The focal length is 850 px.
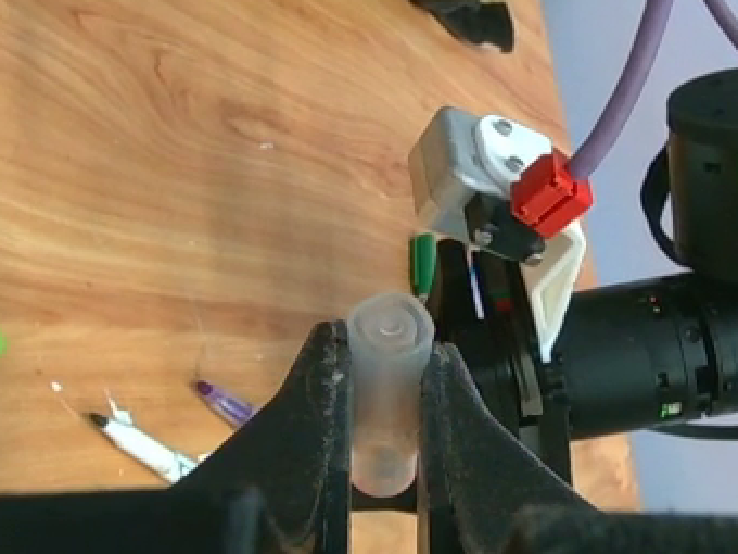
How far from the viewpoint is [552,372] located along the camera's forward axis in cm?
29.0

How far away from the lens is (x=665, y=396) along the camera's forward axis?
0.989 feet

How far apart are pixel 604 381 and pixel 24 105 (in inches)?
8.65

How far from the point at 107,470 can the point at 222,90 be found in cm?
17.9

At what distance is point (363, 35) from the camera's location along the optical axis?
518 mm

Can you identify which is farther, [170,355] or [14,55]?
[170,355]

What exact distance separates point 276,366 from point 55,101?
0.142 metres

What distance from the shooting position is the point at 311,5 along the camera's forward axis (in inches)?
18.54

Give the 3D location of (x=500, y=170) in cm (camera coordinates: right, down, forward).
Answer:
(4.0, -3.2, 25.7)

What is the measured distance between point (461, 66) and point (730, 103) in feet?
1.307

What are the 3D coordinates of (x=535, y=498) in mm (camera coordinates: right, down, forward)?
(16, 21, 81)

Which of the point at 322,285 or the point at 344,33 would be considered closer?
the point at 322,285

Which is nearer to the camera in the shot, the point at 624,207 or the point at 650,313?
the point at 650,313

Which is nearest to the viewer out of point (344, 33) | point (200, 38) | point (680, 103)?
point (680, 103)

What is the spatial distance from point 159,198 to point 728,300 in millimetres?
215

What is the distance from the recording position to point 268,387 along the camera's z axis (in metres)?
0.362

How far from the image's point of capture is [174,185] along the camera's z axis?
339 millimetres

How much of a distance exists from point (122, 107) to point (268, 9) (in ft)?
0.443

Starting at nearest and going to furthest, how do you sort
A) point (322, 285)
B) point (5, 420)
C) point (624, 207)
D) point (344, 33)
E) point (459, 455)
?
1. point (459, 455)
2. point (5, 420)
3. point (322, 285)
4. point (344, 33)
5. point (624, 207)

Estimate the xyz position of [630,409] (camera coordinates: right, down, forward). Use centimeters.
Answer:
(9.4, 4.7, 30.3)

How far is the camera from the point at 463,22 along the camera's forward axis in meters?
0.645

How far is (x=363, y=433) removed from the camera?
140 mm

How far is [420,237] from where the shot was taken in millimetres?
507
